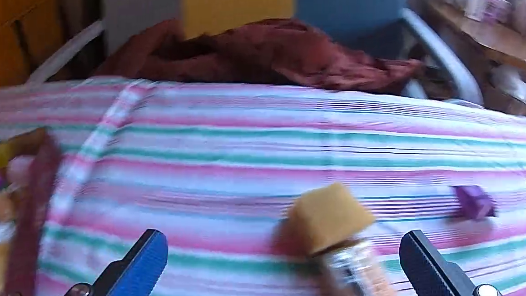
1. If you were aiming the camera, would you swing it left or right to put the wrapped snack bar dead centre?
Right.
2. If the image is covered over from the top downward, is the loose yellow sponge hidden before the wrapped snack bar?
Yes.
